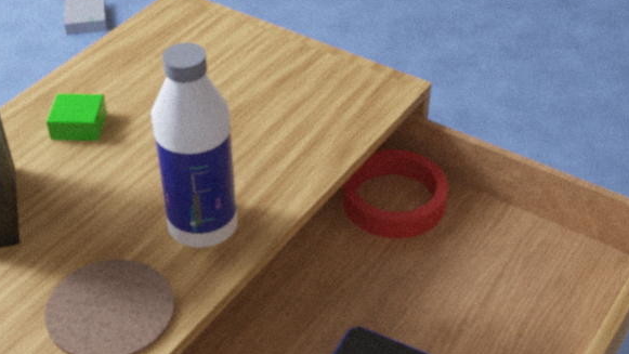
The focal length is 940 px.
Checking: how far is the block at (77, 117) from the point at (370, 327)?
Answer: Approx. 31.3cm.
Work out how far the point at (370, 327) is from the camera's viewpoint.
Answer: Approx. 78.0cm.
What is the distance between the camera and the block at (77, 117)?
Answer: Approx. 82.3cm.
